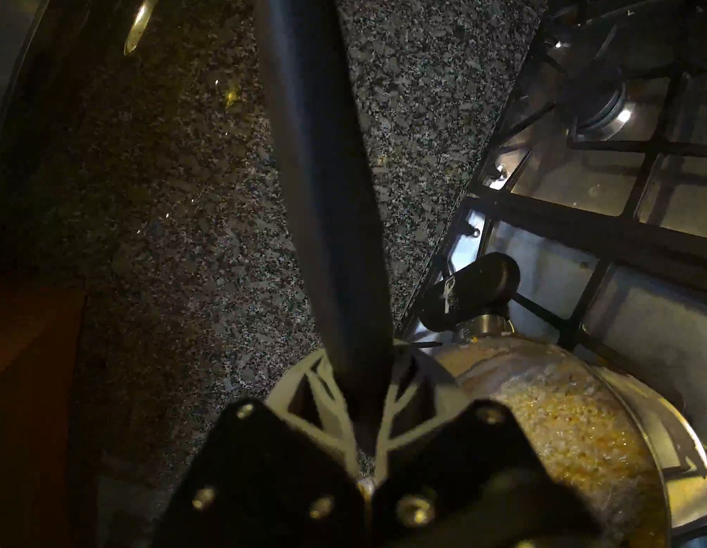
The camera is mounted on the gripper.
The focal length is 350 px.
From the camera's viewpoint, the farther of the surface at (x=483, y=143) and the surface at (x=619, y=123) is the surface at (x=483, y=143).
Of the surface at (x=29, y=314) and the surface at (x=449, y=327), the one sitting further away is the surface at (x=29, y=314).
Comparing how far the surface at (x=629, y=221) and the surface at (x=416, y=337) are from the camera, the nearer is the surface at (x=629, y=221).
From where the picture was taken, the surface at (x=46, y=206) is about 39.5 cm away.
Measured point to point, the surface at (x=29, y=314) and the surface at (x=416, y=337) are 48.2 cm apart.
